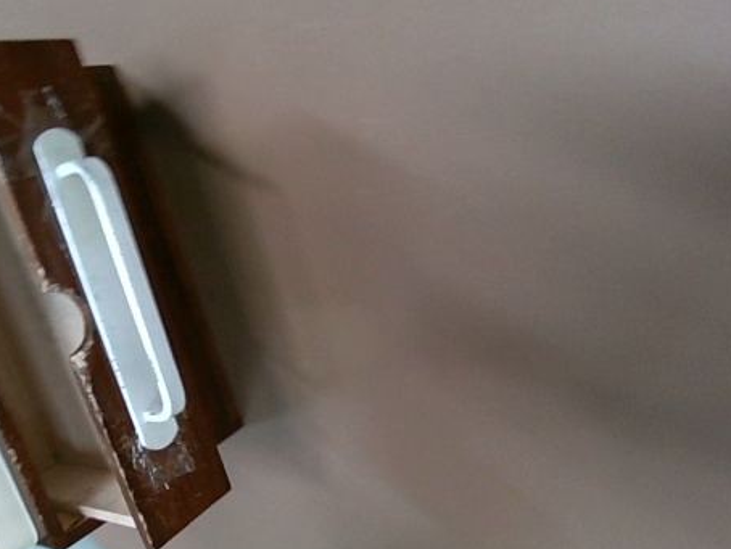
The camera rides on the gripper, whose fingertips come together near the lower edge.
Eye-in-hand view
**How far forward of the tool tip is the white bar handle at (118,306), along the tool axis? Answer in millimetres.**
roughly 238 millimetres

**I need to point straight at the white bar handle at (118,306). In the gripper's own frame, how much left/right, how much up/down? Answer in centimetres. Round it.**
9 centimetres to the left; 4 centimetres up

